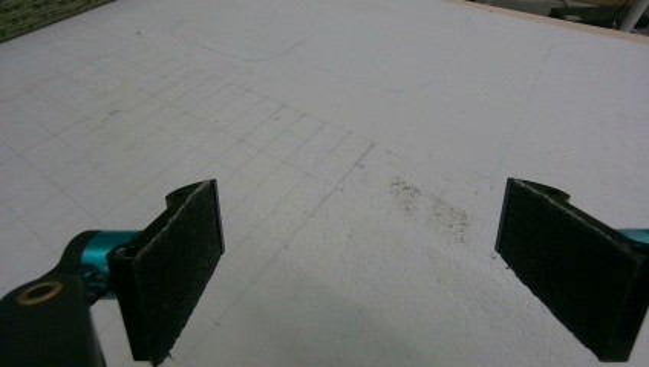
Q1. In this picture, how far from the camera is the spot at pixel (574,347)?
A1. Looks like 137 millimetres.

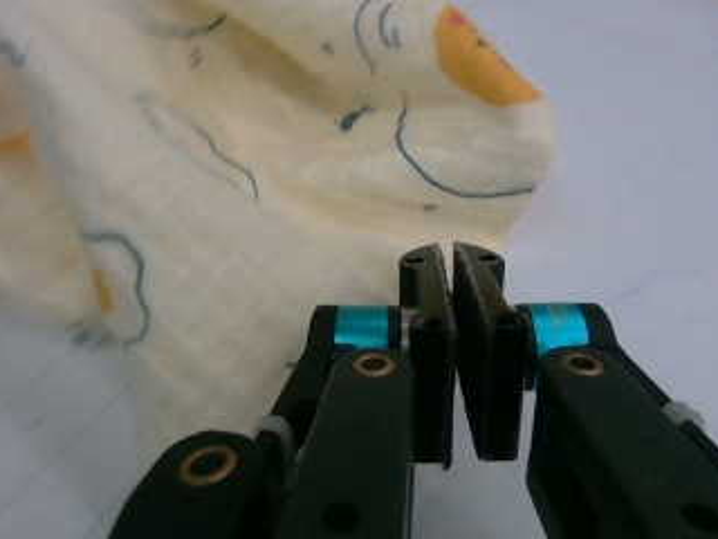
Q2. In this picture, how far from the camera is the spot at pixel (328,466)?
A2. Looks like 51 millimetres.

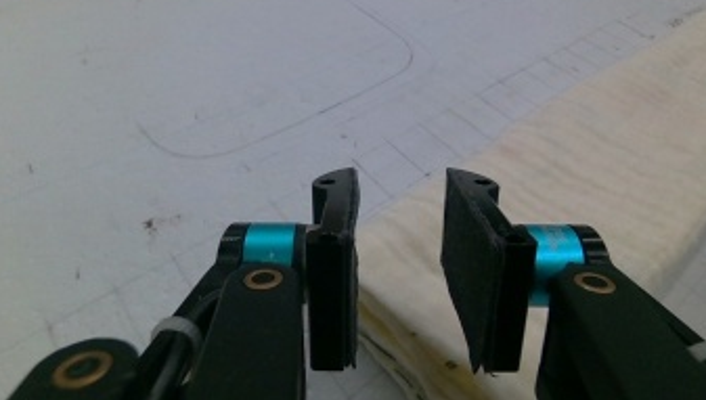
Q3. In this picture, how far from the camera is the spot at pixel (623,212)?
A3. Looks like 155 millimetres.

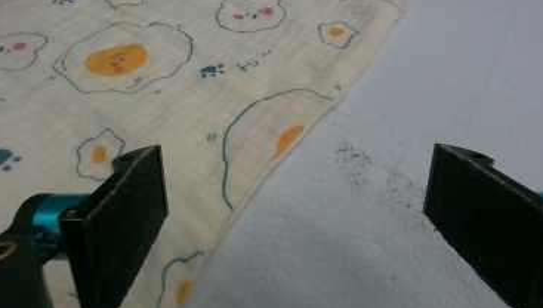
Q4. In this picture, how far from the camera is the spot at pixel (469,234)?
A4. Looks like 81 millimetres.

